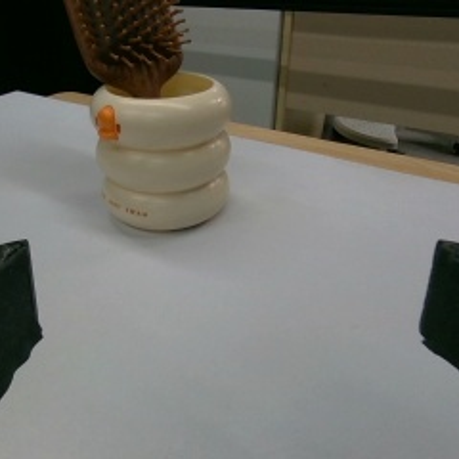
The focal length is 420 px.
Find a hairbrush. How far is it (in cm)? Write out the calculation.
Position in the image: (131, 43)
Opposite edges: (79, 48), (180, 48)
Size in pixels = 180 - 79 = 101 px
Actual size: about 7.3 cm
Distance from the camera = focal length * actual size / size in pixels = 420 * 7.3 / 101 = 30.4 cm
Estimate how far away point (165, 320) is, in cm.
24.0
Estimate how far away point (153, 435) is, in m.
0.182
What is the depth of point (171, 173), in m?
0.287
